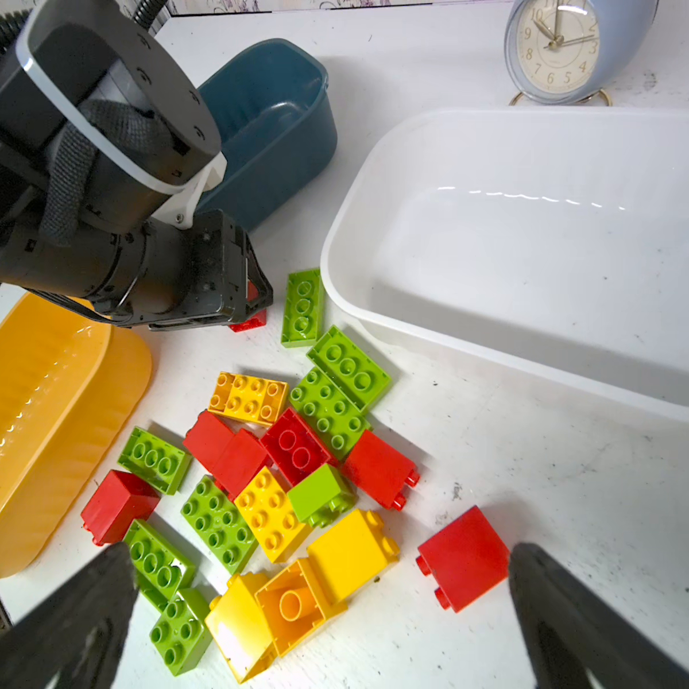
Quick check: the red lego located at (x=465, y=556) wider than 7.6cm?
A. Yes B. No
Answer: B
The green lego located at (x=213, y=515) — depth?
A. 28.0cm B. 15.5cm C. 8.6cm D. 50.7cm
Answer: A
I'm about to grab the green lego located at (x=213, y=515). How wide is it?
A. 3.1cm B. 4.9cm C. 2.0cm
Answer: A
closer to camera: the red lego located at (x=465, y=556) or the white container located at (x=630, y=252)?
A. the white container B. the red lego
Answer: B
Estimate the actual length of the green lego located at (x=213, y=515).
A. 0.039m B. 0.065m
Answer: B
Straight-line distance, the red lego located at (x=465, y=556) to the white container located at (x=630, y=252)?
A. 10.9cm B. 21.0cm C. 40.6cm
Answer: B
